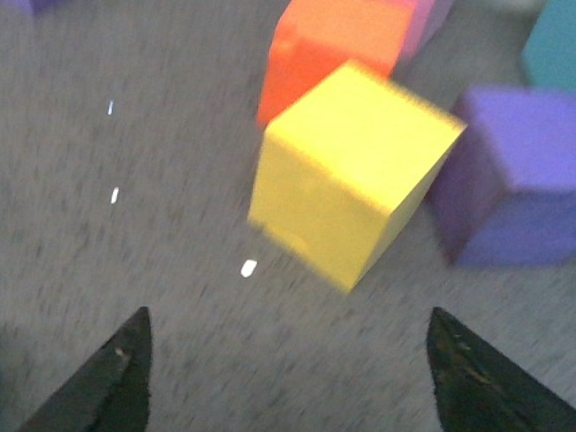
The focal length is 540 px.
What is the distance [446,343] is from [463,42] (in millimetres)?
383

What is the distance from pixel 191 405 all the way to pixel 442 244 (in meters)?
0.151

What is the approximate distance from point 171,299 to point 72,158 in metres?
0.118

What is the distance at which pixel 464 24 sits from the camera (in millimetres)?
441

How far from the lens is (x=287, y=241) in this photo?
27.1 centimetres

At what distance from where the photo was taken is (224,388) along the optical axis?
0.238m

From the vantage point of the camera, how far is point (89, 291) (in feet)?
0.865

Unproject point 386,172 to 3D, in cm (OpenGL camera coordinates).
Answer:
(4.0, 1.8, -22.4)

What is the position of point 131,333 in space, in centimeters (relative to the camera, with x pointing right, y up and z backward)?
(-2.6, -2.0, -8.8)

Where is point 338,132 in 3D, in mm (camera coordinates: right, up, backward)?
(21, 36, -234)

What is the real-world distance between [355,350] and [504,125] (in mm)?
129

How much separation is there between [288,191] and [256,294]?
0.053 meters

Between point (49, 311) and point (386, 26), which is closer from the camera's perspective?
point (49, 311)

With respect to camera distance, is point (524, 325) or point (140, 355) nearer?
point (140, 355)

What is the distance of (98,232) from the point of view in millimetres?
285

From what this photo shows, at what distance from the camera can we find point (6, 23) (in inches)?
14.65

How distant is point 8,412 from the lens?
21.8 cm

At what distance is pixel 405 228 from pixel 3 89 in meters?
0.269

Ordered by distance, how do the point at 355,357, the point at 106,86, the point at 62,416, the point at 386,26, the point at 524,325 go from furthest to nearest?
the point at 106,86, the point at 386,26, the point at 524,325, the point at 355,357, the point at 62,416

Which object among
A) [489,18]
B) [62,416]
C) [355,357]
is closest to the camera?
[62,416]

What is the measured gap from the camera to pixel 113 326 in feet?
0.833

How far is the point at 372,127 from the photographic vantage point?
23.9 cm

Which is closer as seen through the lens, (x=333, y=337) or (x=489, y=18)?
(x=333, y=337)
